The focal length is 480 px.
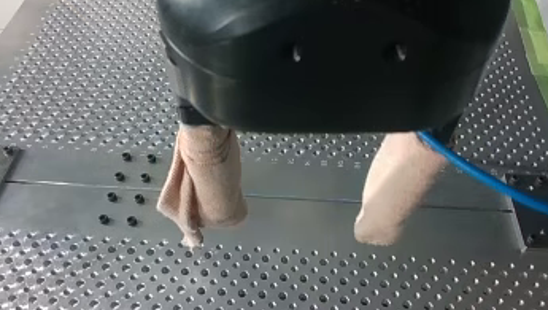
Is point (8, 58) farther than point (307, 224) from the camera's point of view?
Yes

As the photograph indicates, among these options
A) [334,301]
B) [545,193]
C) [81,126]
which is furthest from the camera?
[81,126]

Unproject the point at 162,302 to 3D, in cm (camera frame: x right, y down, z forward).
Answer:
(-10.6, 14.1, 45.7)

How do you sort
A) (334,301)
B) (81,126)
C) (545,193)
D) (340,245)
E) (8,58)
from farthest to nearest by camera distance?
(8,58)
(81,126)
(545,193)
(340,245)
(334,301)

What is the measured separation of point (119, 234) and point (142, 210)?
0.04 meters

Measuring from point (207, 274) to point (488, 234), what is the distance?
0.29 metres

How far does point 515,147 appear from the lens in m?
0.58

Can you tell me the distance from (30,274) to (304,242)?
0.27m

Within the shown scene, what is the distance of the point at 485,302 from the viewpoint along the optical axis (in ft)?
1.49

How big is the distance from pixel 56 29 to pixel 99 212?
14.48 inches

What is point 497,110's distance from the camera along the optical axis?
0.64 metres

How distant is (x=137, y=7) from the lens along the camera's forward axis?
0.80 m

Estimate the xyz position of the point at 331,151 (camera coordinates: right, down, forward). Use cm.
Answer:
(6.8, -0.4, 57.6)

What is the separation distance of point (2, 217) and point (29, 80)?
0.23m

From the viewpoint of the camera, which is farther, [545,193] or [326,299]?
[545,193]

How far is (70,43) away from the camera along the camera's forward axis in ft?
2.39

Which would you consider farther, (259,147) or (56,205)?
(259,147)

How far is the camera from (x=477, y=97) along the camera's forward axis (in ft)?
2.17

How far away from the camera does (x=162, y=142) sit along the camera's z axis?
0.60 meters

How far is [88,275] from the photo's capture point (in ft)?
1.56

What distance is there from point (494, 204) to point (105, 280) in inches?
16.31

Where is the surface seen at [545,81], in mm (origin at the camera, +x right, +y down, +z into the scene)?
(383, -103, 686)

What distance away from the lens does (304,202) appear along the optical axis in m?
0.53
